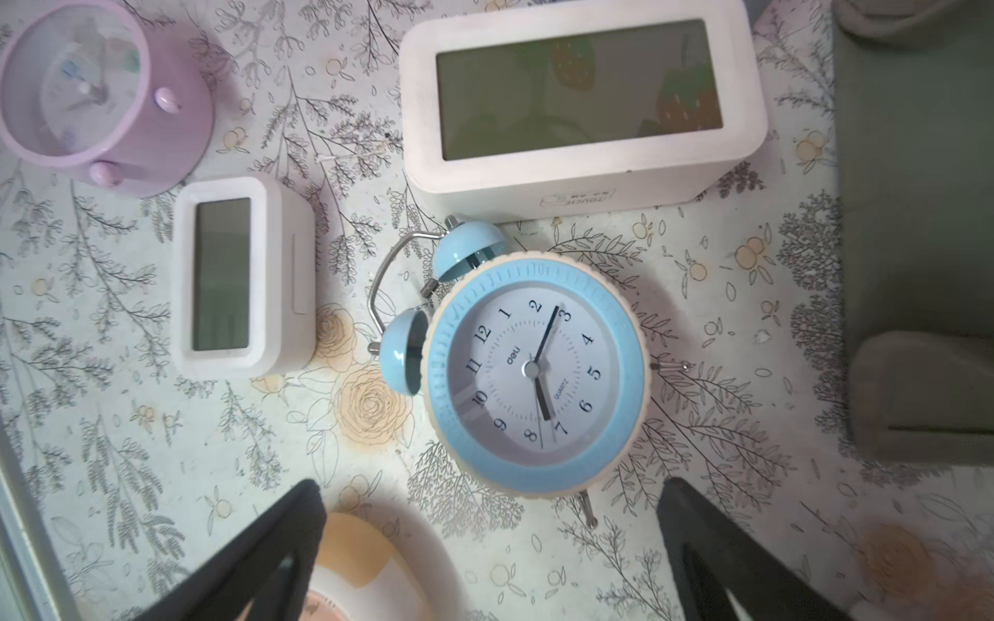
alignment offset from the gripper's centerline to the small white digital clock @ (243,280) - Left by 0.113 m / up by 0.027 m
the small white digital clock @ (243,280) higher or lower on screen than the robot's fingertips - Higher
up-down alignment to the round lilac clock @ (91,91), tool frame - Up by 0.099 m
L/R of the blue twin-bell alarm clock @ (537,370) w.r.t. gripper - Right
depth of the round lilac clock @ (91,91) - 0.173 m
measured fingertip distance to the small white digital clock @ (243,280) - 0.142 m
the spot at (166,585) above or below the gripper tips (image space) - Below
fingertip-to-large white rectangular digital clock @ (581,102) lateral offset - Right by 0.034 m
